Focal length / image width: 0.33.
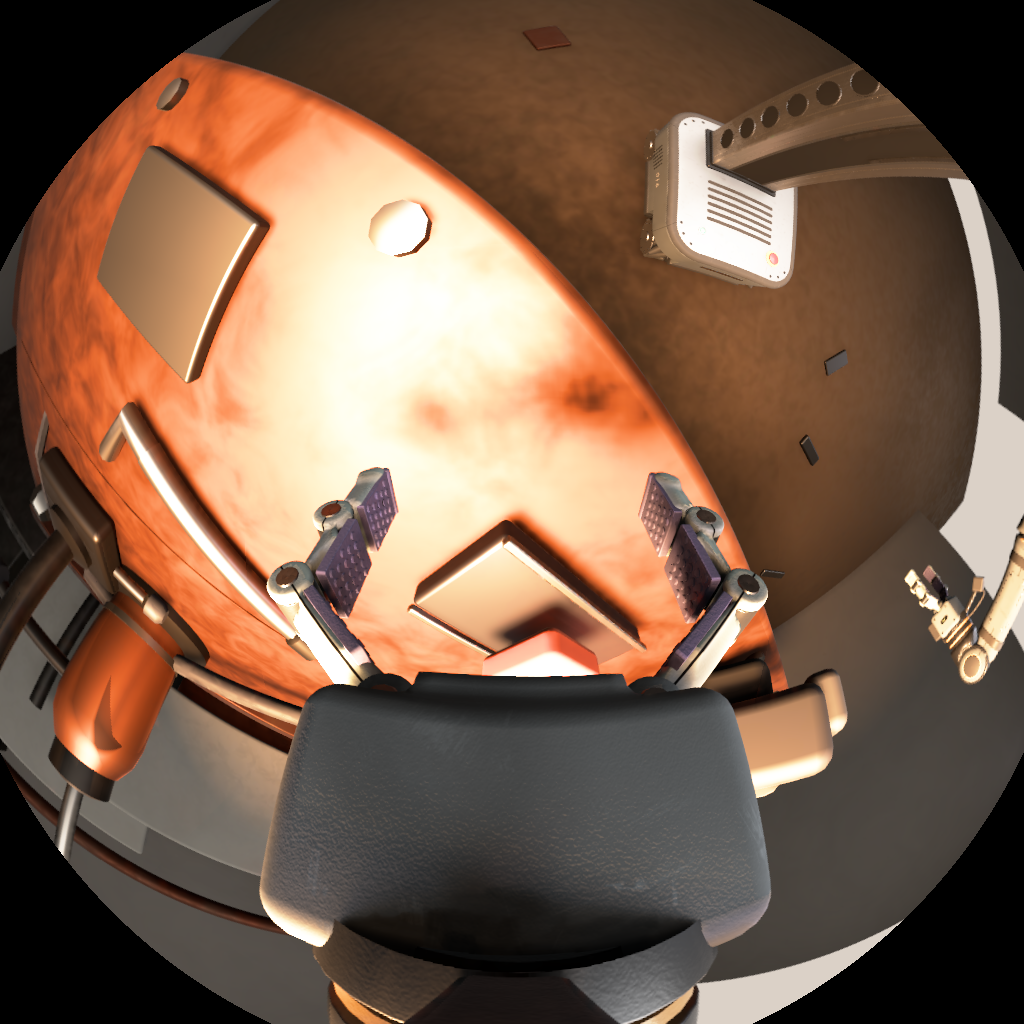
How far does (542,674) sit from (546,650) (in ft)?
0.06

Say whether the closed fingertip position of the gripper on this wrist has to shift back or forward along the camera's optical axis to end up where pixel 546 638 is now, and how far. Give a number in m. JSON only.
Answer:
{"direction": "forward", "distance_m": 0.068}

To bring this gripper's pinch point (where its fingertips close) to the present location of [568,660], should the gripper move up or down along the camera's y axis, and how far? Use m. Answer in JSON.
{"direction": "down", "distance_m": 0.104}

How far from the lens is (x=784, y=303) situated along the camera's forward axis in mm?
779

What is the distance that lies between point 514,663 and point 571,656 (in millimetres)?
38

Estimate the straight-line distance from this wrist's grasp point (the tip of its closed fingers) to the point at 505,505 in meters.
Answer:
0.08

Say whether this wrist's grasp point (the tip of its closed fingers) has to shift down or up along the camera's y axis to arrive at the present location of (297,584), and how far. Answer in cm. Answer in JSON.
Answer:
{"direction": "down", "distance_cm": 2.9}

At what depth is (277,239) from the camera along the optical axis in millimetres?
113

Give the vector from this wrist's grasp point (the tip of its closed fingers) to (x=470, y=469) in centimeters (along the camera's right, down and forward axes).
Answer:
(-2.8, -1.7, 6.3)

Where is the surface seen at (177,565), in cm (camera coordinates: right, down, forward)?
(-41.5, 6.6, 27.4)

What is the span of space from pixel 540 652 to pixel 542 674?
0.02 metres

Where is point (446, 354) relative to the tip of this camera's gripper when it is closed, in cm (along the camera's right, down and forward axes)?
(-3.7, -7.3, 2.2)

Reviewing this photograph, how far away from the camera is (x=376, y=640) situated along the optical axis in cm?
31.9

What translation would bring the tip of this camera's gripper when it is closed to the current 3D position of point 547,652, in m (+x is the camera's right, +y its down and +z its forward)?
(0.019, 0.097, 0.060)

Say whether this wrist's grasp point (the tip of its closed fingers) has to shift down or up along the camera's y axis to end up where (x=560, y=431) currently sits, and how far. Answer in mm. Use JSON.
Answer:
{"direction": "up", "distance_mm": 36}

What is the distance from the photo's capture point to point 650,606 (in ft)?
0.92

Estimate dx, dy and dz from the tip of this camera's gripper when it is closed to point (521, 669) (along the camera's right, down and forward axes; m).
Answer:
(0.003, 0.112, 0.066)

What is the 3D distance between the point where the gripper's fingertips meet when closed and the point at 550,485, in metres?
0.07

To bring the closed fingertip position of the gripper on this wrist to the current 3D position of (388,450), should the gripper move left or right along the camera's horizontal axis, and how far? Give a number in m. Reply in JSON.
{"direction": "left", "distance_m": 0.078}

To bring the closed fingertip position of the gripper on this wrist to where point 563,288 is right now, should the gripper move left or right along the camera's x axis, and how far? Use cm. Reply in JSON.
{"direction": "right", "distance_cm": 2.2}
